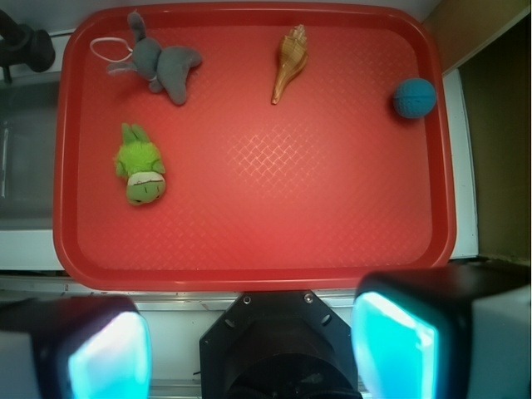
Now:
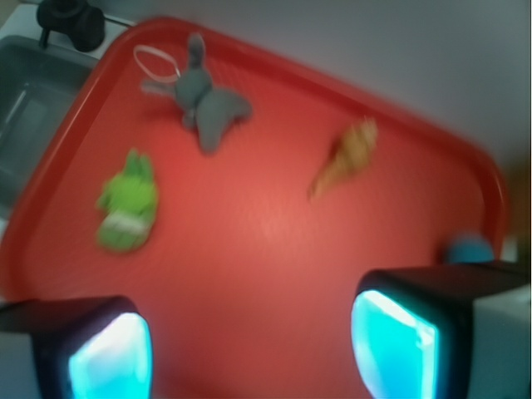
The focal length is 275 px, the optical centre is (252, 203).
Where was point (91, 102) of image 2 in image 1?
[72, 104]
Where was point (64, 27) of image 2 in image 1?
[21, 57]
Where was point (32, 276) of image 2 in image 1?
[93, 253]
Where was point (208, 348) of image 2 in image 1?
[246, 243]
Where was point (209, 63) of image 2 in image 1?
[151, 33]
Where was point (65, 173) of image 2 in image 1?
[79, 168]
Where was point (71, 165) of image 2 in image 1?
[80, 159]
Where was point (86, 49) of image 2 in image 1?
[44, 68]
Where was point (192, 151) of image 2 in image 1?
[168, 108]
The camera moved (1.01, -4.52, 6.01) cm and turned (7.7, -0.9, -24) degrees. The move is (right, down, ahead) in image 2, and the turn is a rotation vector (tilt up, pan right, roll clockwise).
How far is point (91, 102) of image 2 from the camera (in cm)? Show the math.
Same point in image 1: (72, 104)
Lens distortion: too large to triangulate
Depth by eye ≈ 24.5 cm
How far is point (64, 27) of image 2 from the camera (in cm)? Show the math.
Same point in image 1: (21, 57)
Lens distortion: too large to triangulate
Depth by eye ≈ 24.0 cm
